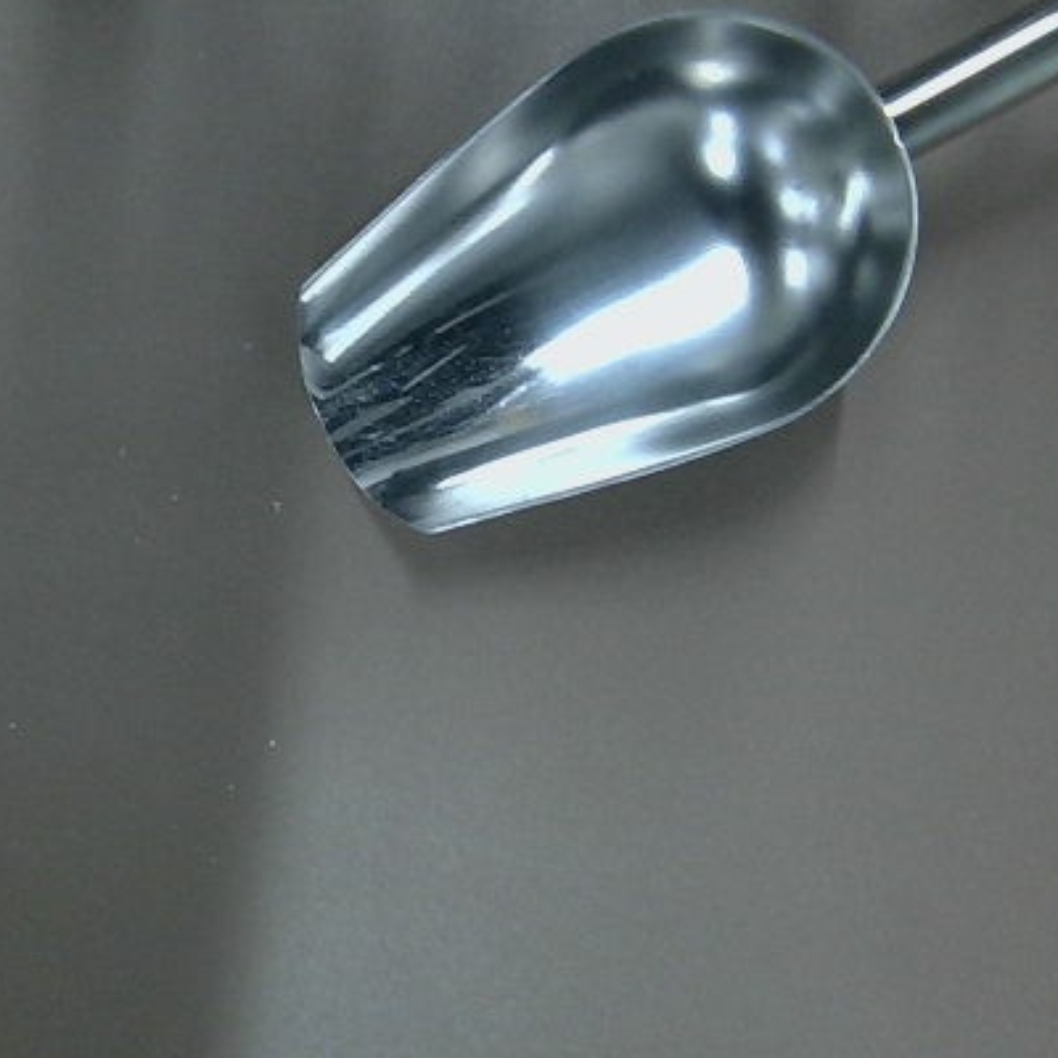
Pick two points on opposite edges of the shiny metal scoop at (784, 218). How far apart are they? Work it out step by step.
Real size ≈ 8.8 cm
Edge pixels: (711, 14), (843, 383)
Size in the image = √((843 − 711)² + (383 − 14)²) = 392 px
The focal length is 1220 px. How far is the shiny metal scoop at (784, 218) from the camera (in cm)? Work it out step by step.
Depth = focal length × real size ÷ size in the image = 1220 × 8.8 ÷ 392 = 27.4 cm
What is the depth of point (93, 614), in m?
0.327
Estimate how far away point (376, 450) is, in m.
0.314
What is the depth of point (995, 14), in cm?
30.8
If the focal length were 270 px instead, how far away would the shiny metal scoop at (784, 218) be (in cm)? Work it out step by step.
Depth = focal length × real size ÷ size in the image = 270 × 8.8 ÷ 392 = 6.1 cm
